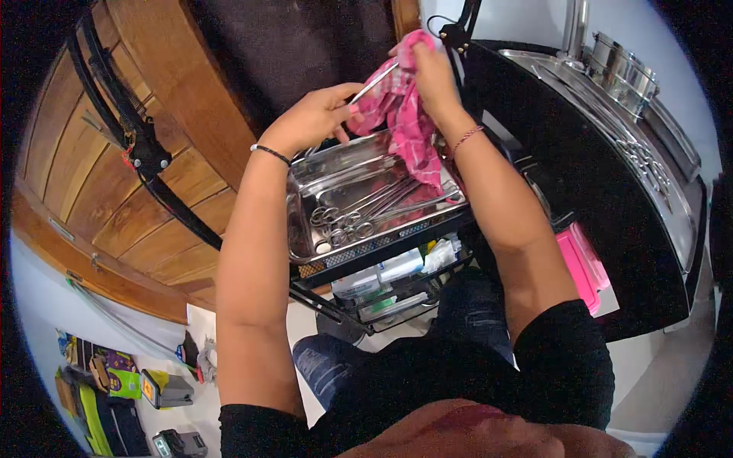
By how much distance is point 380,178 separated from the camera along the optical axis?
47.4cm

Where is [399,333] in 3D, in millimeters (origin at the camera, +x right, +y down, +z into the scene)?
(131, 454, 980)

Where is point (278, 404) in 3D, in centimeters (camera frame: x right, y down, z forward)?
(-10.2, 19.1, 19.3)

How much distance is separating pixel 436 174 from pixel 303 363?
1.837ft

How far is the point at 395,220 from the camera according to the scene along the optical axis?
371 millimetres

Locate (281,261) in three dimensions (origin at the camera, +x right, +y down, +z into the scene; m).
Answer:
(-0.100, 0.034, 0.251)

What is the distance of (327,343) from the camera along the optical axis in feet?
1.86

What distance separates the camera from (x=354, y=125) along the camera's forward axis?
34.8 cm

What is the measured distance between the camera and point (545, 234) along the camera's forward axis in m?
0.23

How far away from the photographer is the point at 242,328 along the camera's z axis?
8.20 inches

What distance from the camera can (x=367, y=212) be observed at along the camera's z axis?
14.79 inches

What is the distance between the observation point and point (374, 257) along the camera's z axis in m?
0.32

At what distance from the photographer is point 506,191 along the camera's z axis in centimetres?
24.5
